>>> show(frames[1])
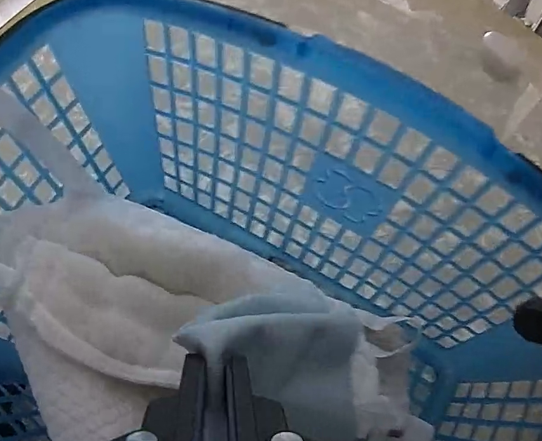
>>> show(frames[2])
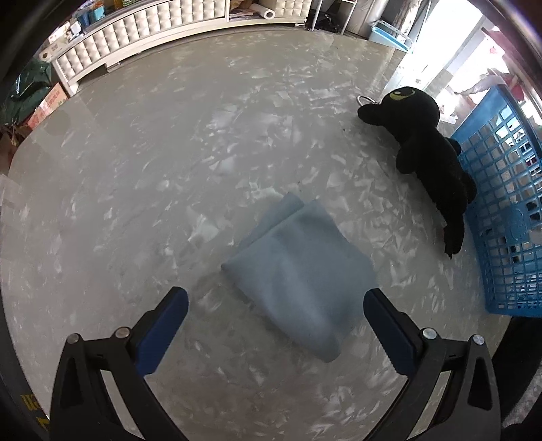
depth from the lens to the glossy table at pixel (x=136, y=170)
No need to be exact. about 12 cm
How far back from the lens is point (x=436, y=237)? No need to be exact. about 15 cm
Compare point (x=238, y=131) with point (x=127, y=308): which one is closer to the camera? point (x=127, y=308)
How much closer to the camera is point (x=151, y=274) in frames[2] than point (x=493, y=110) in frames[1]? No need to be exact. 22 cm
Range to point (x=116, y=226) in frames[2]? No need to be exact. about 11 cm
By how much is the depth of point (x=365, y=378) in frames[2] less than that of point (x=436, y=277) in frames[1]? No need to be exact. 6 cm
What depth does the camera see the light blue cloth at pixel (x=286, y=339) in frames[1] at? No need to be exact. about 13 cm
